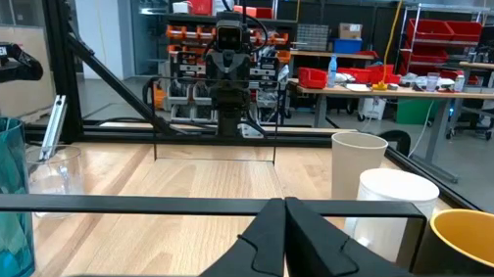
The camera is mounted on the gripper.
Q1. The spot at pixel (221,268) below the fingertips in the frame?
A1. yes

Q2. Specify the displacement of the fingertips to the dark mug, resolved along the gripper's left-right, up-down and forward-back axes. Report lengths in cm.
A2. 18.2 cm to the right; 10.7 cm down; 12.8 cm forward

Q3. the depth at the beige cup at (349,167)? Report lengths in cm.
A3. 46.4 cm

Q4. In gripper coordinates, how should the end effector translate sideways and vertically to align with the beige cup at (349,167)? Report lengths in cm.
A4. 13.2 cm to the right; 12.3 cm down

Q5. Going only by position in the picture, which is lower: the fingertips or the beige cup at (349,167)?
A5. the fingertips

